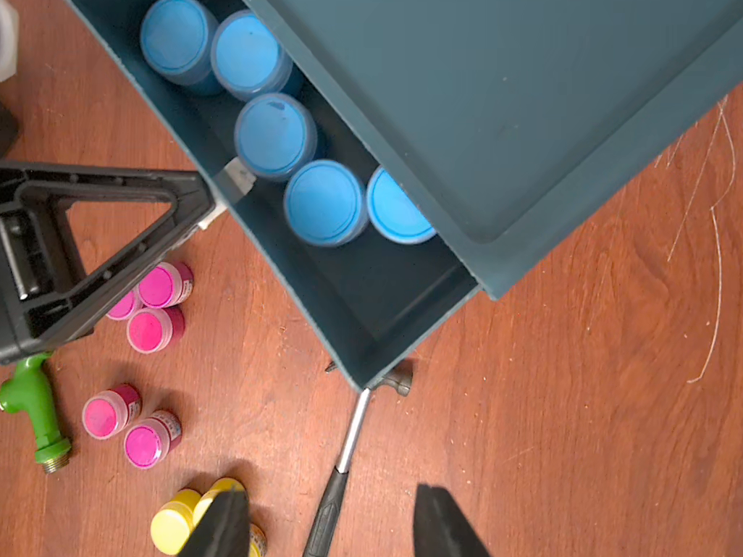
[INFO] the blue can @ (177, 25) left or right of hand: left
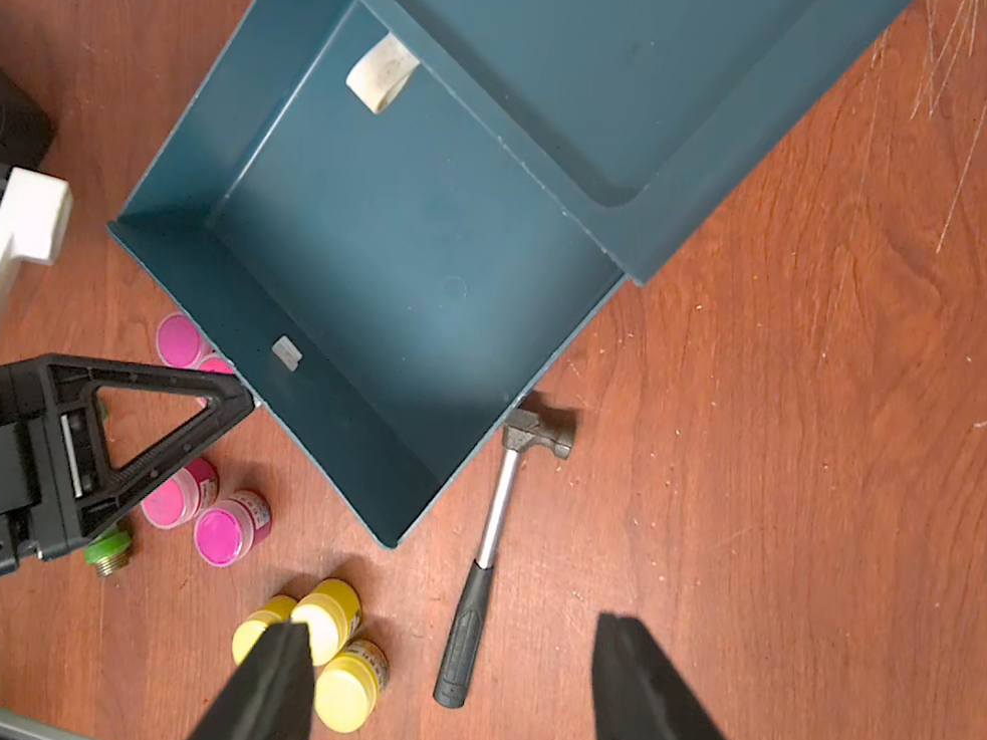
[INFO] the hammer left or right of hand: right
